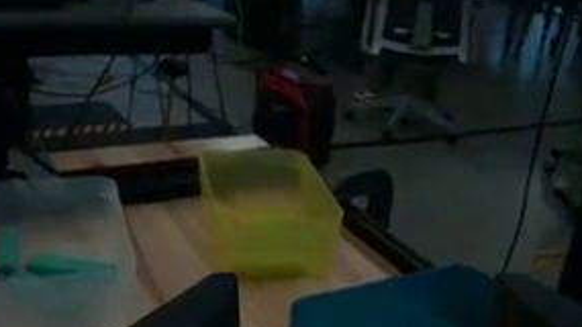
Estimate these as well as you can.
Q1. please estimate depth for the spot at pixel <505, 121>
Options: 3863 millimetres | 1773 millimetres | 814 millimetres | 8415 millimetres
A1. 3863 millimetres

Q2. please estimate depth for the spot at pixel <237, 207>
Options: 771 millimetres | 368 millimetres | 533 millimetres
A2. 771 millimetres

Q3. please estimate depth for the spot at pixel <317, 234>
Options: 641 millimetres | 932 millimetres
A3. 641 millimetres

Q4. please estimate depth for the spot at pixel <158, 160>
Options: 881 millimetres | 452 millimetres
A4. 881 millimetres

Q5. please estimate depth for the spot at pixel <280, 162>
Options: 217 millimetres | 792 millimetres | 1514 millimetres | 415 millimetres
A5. 792 millimetres

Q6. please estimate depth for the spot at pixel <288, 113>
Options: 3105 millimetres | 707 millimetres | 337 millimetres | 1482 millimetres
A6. 3105 millimetres

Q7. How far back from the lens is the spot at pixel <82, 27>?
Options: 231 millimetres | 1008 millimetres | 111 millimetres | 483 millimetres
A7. 1008 millimetres

